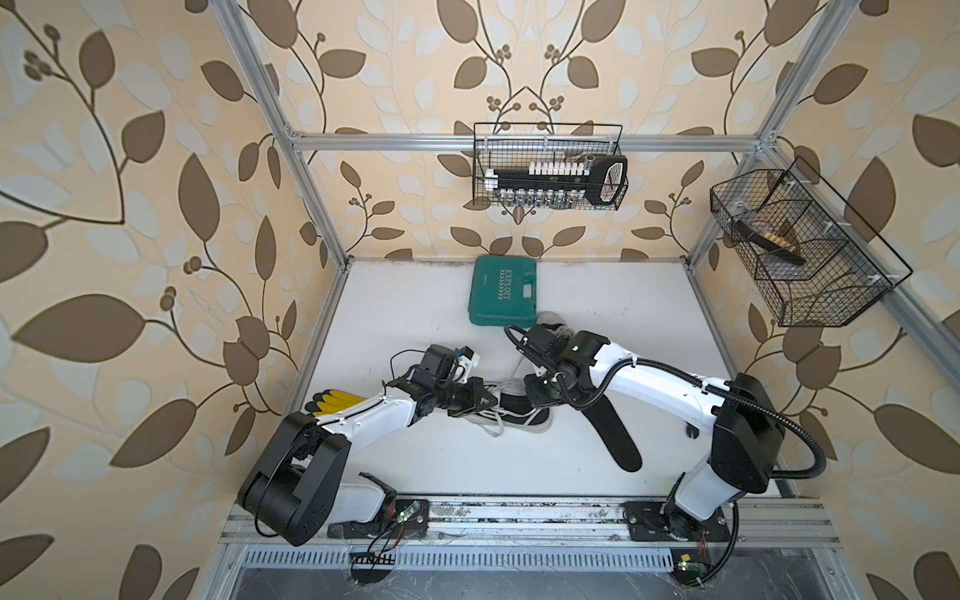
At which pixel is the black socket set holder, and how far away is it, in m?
(601, 179), 0.849 m
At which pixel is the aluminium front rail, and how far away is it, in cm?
(330, 550), 72.4 cm
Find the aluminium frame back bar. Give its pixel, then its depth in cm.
(303, 141), 92.9 cm
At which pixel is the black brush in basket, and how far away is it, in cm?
(787, 251), 76.6 cm
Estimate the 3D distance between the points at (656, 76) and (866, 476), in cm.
91.4
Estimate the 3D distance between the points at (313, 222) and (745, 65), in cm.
117.3
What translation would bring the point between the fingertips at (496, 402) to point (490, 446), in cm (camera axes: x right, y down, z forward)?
-1.4, 10.6, 1.3
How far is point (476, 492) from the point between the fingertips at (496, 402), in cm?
19.1
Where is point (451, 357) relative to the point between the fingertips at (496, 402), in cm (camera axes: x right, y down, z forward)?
-8.8, -12.5, -12.3
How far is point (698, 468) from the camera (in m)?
0.568
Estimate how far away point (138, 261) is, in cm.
56.6
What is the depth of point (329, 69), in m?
0.820
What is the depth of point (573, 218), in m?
1.144
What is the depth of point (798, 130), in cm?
88.6
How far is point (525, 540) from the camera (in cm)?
73.9
